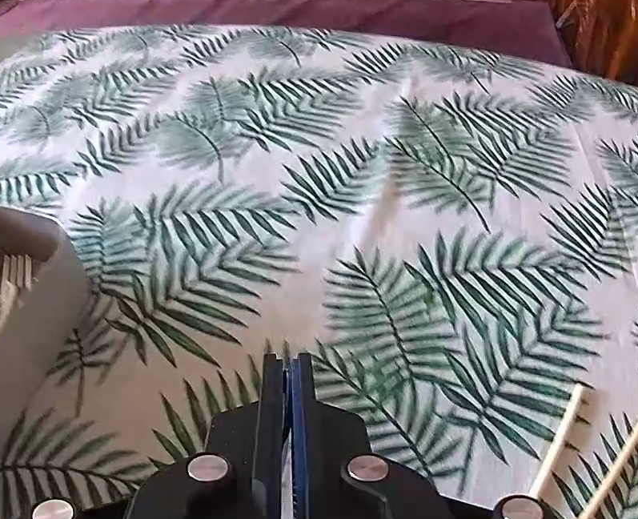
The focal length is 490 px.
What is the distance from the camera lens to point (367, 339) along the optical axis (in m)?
0.280

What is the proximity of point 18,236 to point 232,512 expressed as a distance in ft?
0.990

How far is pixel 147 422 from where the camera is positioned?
0.244 metres

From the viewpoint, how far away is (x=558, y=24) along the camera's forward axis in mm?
869

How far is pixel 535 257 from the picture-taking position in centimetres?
31.8

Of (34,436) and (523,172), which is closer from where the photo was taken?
(34,436)

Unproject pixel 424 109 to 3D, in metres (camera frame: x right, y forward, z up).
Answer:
(0.102, 0.447, 0.142)

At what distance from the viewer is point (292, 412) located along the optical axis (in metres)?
0.106

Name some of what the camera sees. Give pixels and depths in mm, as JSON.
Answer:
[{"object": "leaf-print tablecloth", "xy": [368, 188], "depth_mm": 369}, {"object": "tray", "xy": [23, 349], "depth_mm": 237}]

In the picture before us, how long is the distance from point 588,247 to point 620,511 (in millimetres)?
191

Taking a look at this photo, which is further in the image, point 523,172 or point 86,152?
point 86,152

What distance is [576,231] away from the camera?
0.335 metres

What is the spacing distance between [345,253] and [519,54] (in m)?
0.684

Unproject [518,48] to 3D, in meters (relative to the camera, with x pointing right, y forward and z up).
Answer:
(0.375, 0.803, 0.386)

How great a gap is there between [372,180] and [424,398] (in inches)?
7.17

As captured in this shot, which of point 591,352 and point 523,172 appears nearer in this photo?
point 591,352

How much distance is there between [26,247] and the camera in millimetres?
302

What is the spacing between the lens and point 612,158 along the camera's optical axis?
39.7cm
